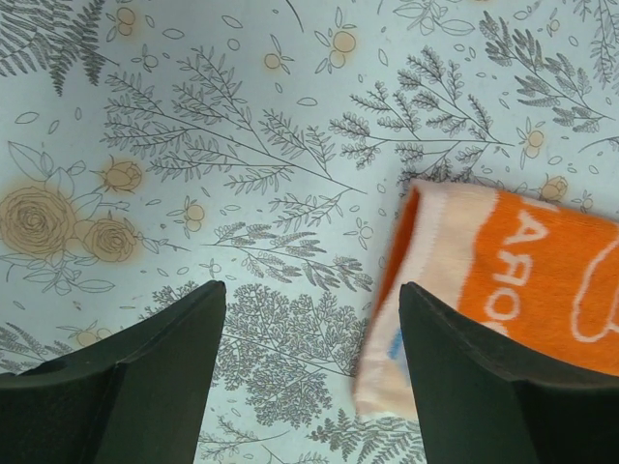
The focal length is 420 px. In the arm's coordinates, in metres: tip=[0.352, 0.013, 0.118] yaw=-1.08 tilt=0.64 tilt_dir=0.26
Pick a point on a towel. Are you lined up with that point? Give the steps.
Towel: at (603, 292)
Going straight down, the gripper lands at: (285, 221)
Error right in the image ≈ 0.225 m
Error up in the image ≈ -0.057 m
Image right, in the arm's axes = (cos(yaw), sin(yaw)) = (cos(-1.08), sin(-1.08)) = (0.471, -0.882)
Image up, in the arm's axes = (-sin(yaw), cos(yaw)) = (0.882, 0.471)
Move = error right × image right + error up × image up = 0.225 × (0.471, -0.882) + (-0.057) × (0.882, 0.471) = (0.056, -0.225) m
Goal = tip + move = (0.352, 0.013) + (0.056, -0.225) = (0.408, -0.212) m
Length of the move = √(0.056² + (-0.225)²) = 0.232 m
Lined up (within 0.02 m)? 0.232 ≥ 0.02, so no
